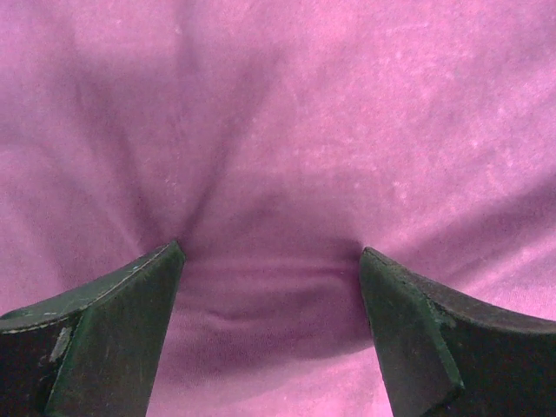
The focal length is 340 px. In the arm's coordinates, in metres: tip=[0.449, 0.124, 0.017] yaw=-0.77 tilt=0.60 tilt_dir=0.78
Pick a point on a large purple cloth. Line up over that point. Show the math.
Large purple cloth: pixel (282, 136)
Spot straight below the gripper: (267, 253)
Error right in the picture ≈ 0.006 m
Error up in the picture ≈ 0.050 m
Picture right, in the arm's axes = (cos(yaw), sin(yaw)) = (cos(-0.77), sin(-0.77)) = (0.718, -0.696)
Picture up, in the arm's axes = (-sin(yaw), cos(yaw)) = (0.696, 0.718)
Move = error right × picture right + error up × picture up = 0.006 × (0.718, -0.696) + 0.050 × (0.696, 0.718) = (0.039, 0.032) m
Goal = tip + move = (0.449, 0.124) + (0.039, 0.032) = (0.488, 0.156) m
Distance to move = √(0.039² + 0.032²) = 0.050 m
Lined up before moving (within 0.02 m)? 0.050 ≥ 0.02, so no
